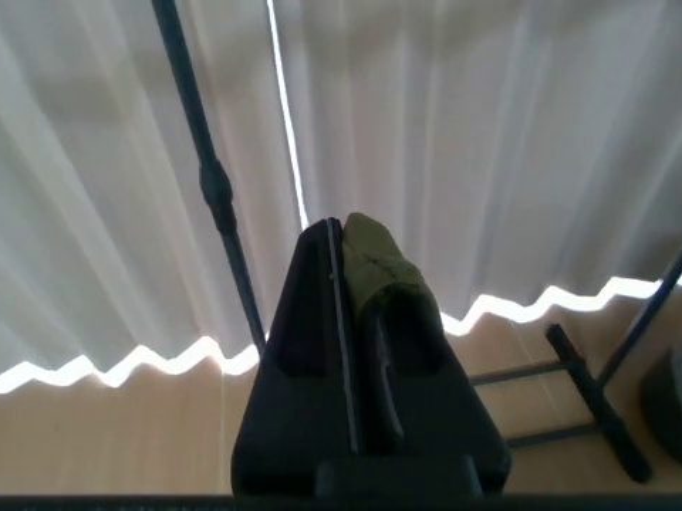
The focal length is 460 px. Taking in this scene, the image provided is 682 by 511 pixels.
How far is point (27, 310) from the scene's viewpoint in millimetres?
959

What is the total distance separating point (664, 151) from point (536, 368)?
0.570 metres

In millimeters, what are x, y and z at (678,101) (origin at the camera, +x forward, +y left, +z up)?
(823, -577, 265)

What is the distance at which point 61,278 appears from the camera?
914 millimetres

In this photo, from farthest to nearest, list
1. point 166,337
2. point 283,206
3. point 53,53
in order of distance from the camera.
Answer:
point 166,337 → point 283,206 → point 53,53

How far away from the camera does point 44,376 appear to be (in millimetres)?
1154

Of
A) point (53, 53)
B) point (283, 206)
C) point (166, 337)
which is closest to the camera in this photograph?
point (53, 53)

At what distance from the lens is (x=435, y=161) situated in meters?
0.830

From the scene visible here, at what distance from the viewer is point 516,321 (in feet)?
4.147

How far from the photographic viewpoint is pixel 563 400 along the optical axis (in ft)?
3.735

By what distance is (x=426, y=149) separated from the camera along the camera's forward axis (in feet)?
2.656

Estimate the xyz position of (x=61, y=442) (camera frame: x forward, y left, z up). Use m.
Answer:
(1.088, 0.698, -0.469)

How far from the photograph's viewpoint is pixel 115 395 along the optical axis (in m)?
1.168

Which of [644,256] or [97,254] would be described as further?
[644,256]

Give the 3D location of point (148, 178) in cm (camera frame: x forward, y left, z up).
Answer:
(76.3, 33.0, 13.3)

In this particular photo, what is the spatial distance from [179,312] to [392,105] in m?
0.666

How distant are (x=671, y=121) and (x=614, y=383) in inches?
24.90

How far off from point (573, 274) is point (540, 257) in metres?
0.134

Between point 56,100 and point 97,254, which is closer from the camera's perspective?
point 56,100

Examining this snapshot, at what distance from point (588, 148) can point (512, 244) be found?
0.823ft

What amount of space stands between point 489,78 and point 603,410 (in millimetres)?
832

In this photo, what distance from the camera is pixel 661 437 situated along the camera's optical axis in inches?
41.38

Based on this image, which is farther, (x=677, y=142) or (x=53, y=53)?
(x=677, y=142)
